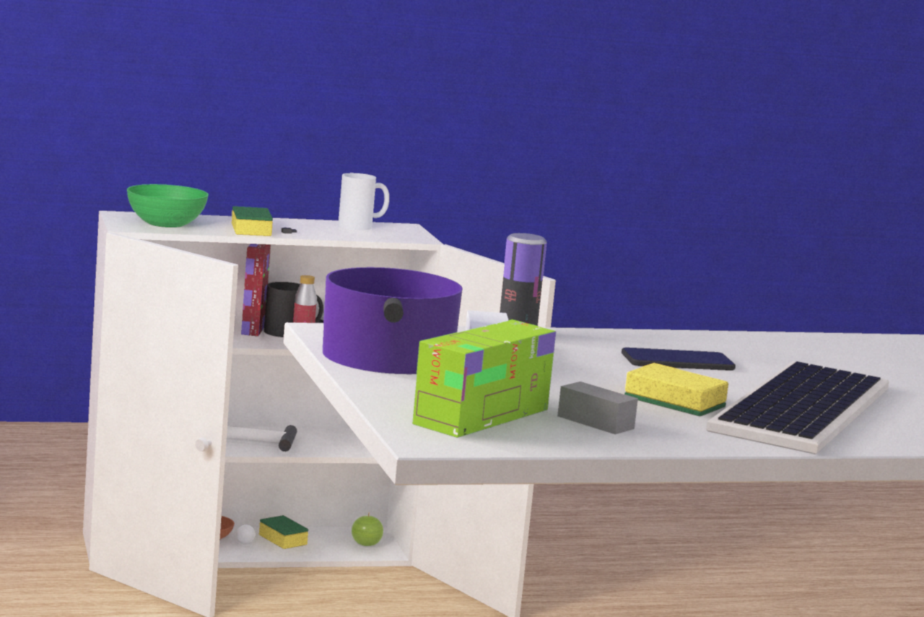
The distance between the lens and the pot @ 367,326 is 7.5 feet.
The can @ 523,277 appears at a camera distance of 8.2 feet.
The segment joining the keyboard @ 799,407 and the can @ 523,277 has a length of 1.4 feet.
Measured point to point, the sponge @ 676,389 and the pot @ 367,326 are 1.2 feet apart.
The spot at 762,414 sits 7.2 feet from the camera.
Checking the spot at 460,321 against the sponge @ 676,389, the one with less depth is the sponge @ 676,389.
